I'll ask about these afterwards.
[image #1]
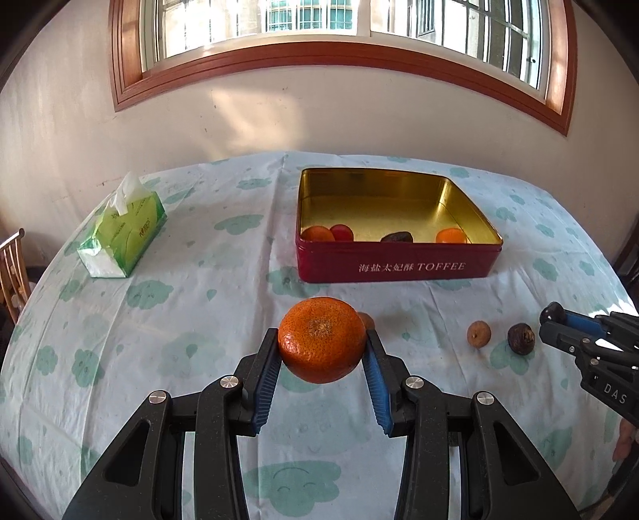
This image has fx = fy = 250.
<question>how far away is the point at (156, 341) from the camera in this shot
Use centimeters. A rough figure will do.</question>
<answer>19 cm.</answer>
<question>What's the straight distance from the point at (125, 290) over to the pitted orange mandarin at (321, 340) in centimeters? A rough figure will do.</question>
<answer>28 cm.</answer>
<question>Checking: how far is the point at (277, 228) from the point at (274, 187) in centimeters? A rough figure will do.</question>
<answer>12 cm.</answer>
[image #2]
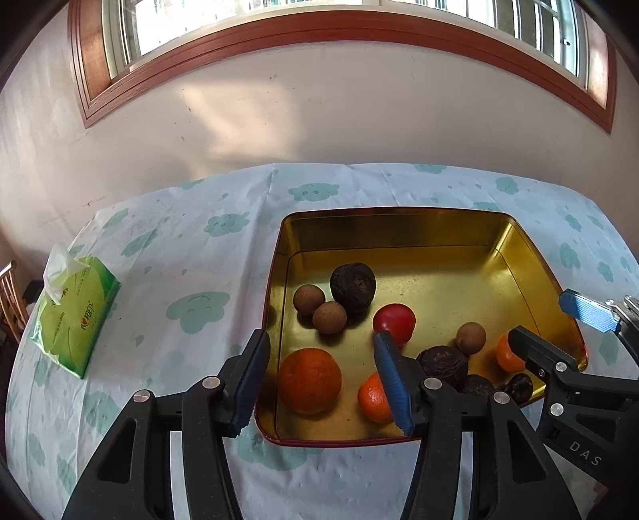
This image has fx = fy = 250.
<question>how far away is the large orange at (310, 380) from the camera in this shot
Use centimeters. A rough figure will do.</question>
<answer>13 cm.</answer>
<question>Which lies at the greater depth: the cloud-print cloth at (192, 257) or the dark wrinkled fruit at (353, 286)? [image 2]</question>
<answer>The cloud-print cloth.</answer>
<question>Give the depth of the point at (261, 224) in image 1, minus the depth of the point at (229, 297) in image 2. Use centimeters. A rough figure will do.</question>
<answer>10 cm.</answer>
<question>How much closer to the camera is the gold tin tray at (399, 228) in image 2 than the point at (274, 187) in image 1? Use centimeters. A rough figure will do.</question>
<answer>17 cm.</answer>
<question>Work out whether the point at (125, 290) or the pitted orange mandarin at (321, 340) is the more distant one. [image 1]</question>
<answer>The point at (125, 290).</answer>
